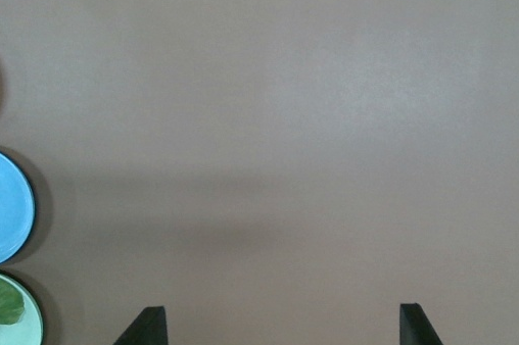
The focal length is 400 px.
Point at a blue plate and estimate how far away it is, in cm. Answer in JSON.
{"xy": [7, 197], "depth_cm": 61.7}
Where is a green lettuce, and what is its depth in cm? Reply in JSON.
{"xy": [3, 304], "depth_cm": 62.0}
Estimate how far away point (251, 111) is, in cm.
61.7
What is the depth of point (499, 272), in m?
0.647
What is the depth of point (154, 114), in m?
0.616
